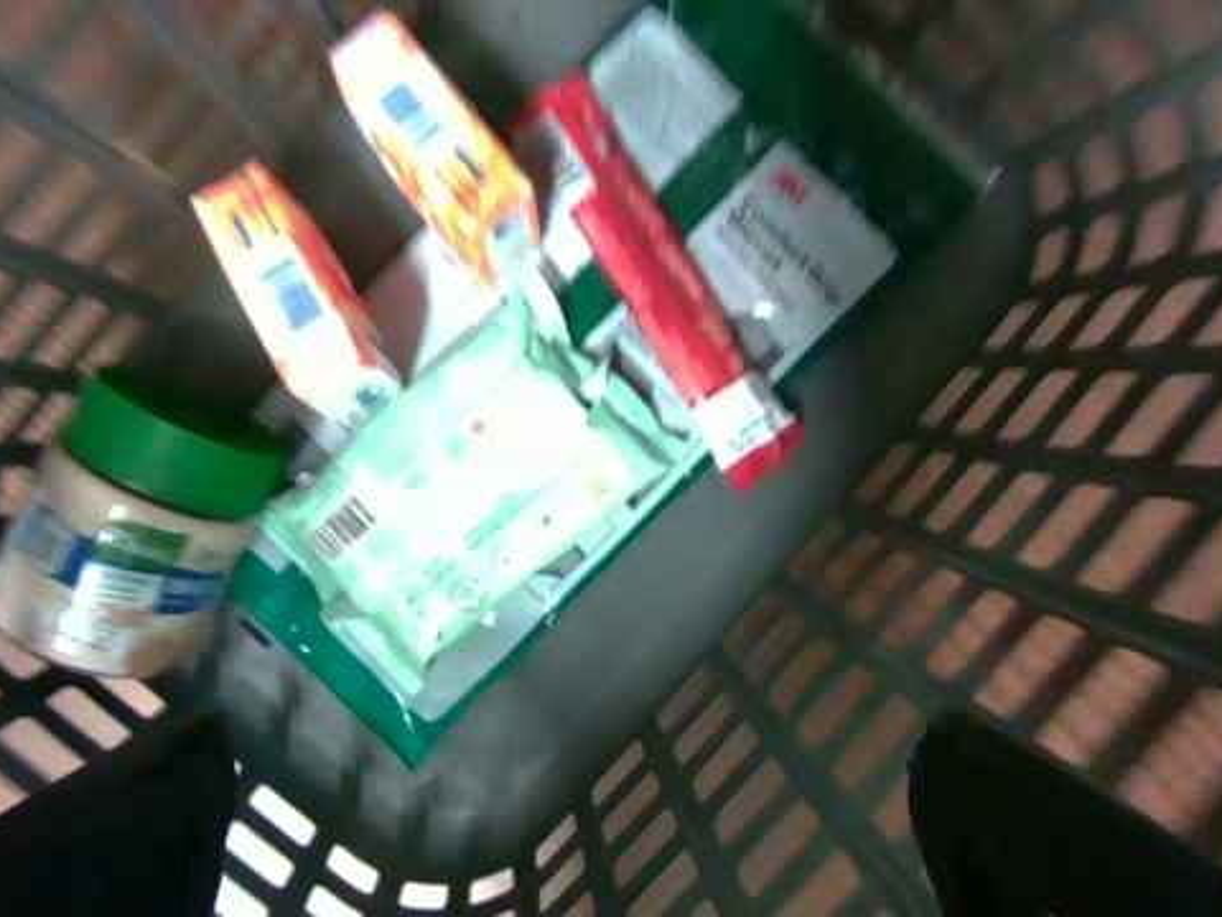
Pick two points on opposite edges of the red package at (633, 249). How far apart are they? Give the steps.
Physical size ~ 15.7 cm
Endpoints: (538, 95), (770, 470)
Size in pixels = sqrt((770 - 538)**2 + (470 - 95)**2) = 441 px
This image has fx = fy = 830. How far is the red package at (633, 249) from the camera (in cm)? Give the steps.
Distance = focal length * physical size / size in pixels = 830 * 15.7 / 441 = 29.5 cm
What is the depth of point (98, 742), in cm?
26.0
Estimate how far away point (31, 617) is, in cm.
24.4
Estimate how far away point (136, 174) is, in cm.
22.9
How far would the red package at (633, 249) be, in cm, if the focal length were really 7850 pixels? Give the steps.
Distance = focal length * physical size / size in pixels = 7850 * 15.7 / 441 = 279.5 cm
